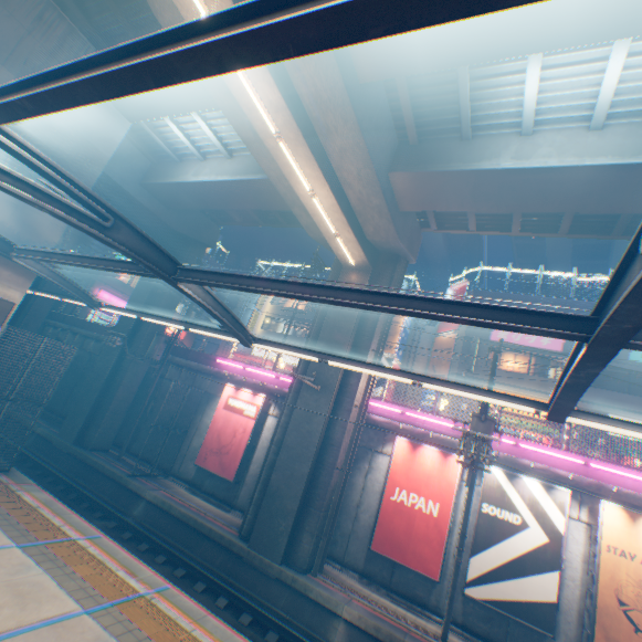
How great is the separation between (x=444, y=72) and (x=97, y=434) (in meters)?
23.1

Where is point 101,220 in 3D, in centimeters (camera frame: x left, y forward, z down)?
(355, 575, -163)

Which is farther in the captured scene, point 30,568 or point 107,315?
point 107,315

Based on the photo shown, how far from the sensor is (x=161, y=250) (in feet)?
22.3

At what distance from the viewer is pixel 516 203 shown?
1187 cm

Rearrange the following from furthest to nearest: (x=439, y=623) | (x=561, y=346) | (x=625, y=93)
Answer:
1. (x=561, y=346)
2. (x=439, y=623)
3. (x=625, y=93)

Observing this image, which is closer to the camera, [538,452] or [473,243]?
[538,452]

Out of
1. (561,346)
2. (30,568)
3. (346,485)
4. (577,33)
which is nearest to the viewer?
(577,33)

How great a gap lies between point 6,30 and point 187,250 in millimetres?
12979

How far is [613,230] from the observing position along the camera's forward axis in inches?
530

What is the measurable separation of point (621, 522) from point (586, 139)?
11948 mm

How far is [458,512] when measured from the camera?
13725 mm

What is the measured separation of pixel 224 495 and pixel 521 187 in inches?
724

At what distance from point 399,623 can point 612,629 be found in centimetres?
627

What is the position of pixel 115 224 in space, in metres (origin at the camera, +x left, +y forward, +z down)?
(3.49, 6.03, -1.63)

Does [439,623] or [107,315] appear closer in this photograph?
[439,623]

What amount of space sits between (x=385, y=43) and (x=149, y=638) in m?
14.2

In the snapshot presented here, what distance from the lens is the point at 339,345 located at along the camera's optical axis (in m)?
15.5

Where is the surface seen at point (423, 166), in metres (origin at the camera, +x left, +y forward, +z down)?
(-3.52, 11.99, -5.28)

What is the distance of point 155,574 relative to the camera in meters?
9.68

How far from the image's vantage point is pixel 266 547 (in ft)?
43.9

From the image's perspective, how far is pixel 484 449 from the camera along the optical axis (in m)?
9.84

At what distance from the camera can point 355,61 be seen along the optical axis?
360 inches
